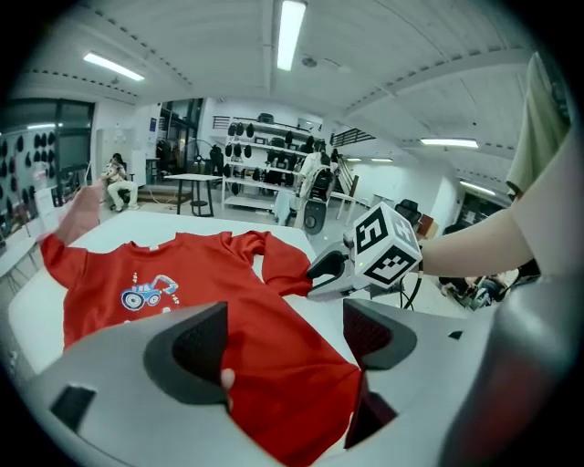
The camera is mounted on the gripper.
How far does the point at (412,218) lie from the point of view of this shot, in inches? No need to be exact. -> Approx. 73 in.
How far does the point at (176,289) lie from the point of view of this shot, in inches? No need to be exact. -> Approx. 8 in.
How far does the point at (180,196) lie from the point of view of this shot, in inches? No need to be exact. -> Approx. 71 in.
How far does the point at (310,280) lie from the point of view of this shot, in inches? No need to be exact. -> Approx. 11 in.
